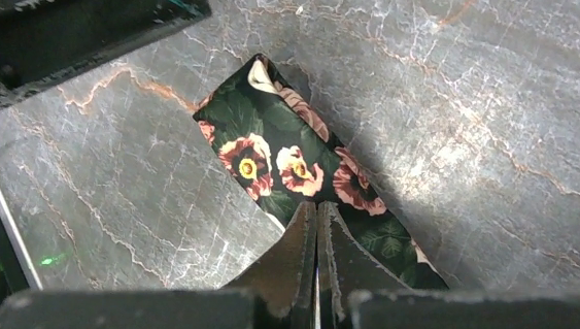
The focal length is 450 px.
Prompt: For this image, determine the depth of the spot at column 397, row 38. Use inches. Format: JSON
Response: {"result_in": 6.1}

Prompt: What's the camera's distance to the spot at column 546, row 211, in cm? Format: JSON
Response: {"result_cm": 12.8}

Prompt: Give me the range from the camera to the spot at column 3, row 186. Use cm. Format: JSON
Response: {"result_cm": 31.5}

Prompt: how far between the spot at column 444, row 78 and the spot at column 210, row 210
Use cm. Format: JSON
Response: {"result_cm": 11.7}

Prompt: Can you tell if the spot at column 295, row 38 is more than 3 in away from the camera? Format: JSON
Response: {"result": true}

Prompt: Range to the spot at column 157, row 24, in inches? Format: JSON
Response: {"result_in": 6.5}

